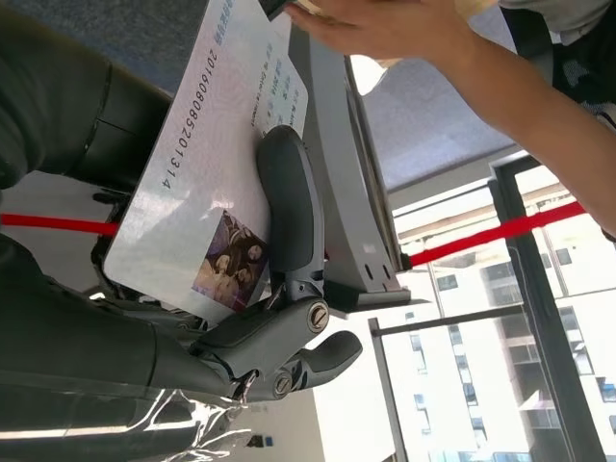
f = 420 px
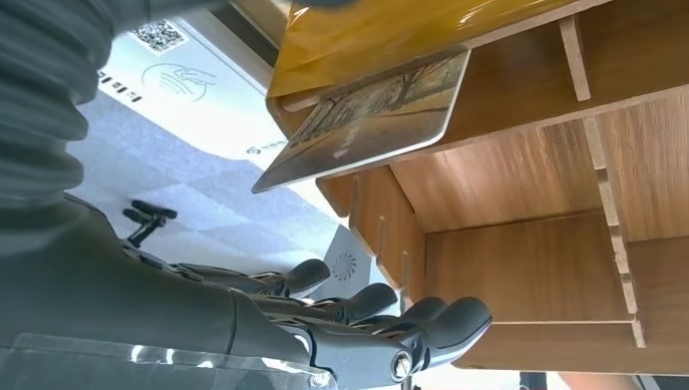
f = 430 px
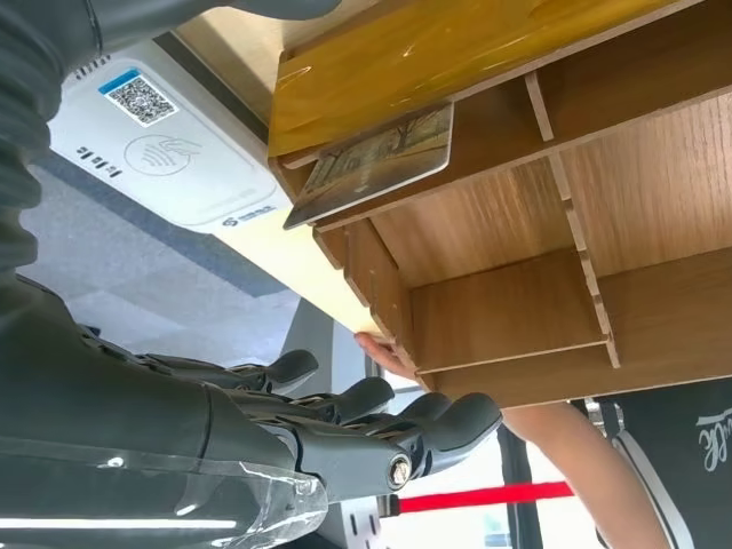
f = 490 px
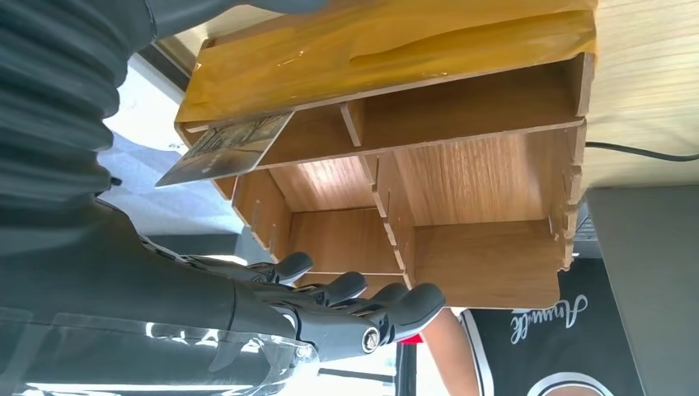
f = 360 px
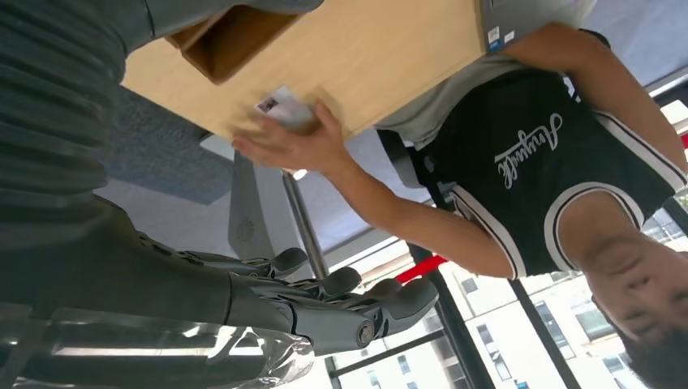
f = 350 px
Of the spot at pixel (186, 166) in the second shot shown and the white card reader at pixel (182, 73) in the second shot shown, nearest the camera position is the white card reader at pixel (182, 73) in the second shot shown.
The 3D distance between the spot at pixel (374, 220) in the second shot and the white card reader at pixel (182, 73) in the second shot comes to 0.1 m.
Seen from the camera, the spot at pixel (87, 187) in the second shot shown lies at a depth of 2.5 m.
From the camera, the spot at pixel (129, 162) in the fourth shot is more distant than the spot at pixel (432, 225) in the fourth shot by 2.0 m.
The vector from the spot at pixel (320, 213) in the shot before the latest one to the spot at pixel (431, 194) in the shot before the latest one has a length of 0.1 m.
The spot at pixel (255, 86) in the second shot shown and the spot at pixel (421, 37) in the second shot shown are 0.1 m apart.
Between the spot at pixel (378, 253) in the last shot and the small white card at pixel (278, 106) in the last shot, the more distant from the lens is the spot at pixel (378, 253) in the last shot.
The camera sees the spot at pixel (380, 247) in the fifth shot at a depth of 4.0 m.
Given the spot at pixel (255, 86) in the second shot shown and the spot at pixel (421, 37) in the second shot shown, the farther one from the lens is the spot at pixel (255, 86) in the second shot shown.
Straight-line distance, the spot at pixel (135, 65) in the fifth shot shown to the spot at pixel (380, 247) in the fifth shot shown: 3.8 m.
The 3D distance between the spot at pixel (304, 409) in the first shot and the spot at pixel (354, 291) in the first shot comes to 1.9 m.
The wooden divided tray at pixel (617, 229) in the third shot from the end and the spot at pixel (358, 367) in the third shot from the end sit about 1.4 m from each other.
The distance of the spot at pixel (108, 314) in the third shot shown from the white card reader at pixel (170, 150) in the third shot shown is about 2.5 m.
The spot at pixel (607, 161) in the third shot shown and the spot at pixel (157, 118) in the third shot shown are 0.2 m apart.
